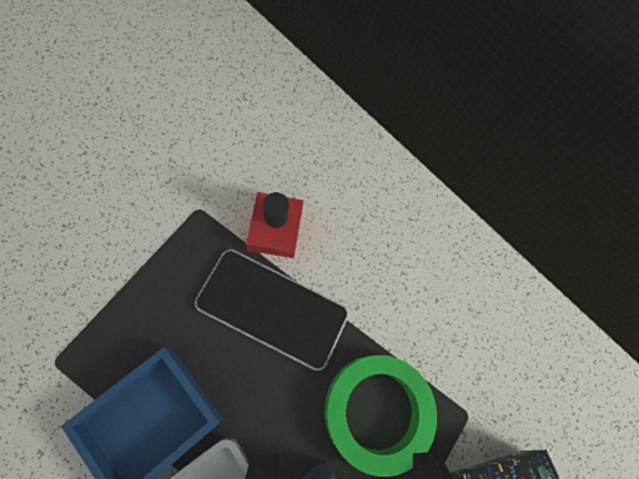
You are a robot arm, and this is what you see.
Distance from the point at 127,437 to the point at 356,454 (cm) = 22.4
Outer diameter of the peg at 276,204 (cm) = 2.7
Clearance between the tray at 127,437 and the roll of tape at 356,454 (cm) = 10.4
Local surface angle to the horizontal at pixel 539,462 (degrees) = 13
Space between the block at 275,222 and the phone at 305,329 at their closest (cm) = 0.8
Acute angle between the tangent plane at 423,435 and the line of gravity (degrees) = 89
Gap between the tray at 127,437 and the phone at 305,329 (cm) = 4.7
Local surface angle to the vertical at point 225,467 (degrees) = 90
